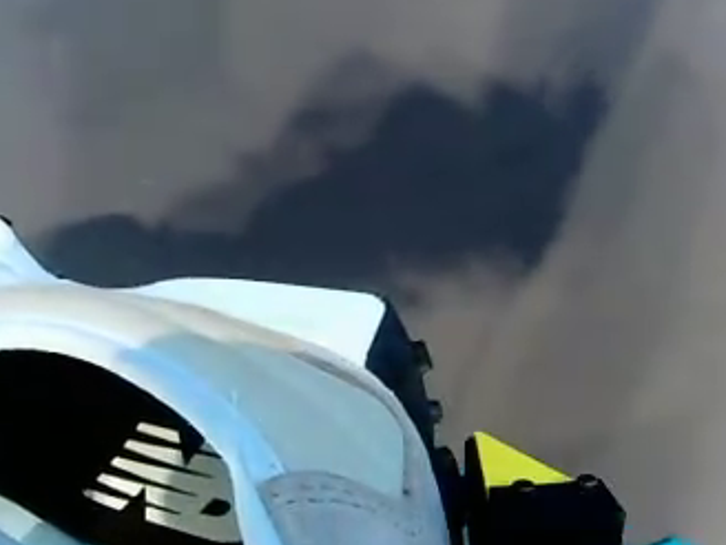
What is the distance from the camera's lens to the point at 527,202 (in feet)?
0.98

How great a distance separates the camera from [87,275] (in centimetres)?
29.5

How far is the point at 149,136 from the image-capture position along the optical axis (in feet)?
0.94

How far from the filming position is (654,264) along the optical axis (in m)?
0.30

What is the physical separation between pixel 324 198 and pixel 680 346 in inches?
11.76

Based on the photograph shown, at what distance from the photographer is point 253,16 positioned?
0.28 meters

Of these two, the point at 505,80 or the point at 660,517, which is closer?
the point at 505,80

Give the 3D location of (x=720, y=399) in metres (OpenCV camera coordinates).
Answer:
(0.313, 0.120, 0.317)

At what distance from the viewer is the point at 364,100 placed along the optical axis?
0.948 ft

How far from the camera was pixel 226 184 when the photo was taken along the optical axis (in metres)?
0.29

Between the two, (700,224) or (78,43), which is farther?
(700,224)

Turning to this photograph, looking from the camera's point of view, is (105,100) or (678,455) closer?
(105,100)

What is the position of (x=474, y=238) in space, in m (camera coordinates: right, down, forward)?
(0.073, -0.022, 0.299)

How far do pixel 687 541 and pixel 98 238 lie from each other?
58.7 cm

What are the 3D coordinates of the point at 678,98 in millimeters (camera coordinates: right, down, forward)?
(247, -140, 292)

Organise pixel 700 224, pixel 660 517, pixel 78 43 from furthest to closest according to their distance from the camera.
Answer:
pixel 660 517 > pixel 700 224 > pixel 78 43

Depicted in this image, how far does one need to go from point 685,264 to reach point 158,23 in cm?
43.9

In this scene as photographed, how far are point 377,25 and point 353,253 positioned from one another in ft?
0.51

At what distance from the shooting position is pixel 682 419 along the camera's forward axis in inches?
12.48

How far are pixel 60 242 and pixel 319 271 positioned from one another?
19.7 centimetres

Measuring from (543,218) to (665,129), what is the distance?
132 millimetres

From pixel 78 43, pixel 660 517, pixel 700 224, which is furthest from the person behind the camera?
pixel 660 517

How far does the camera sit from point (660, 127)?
29.4 centimetres
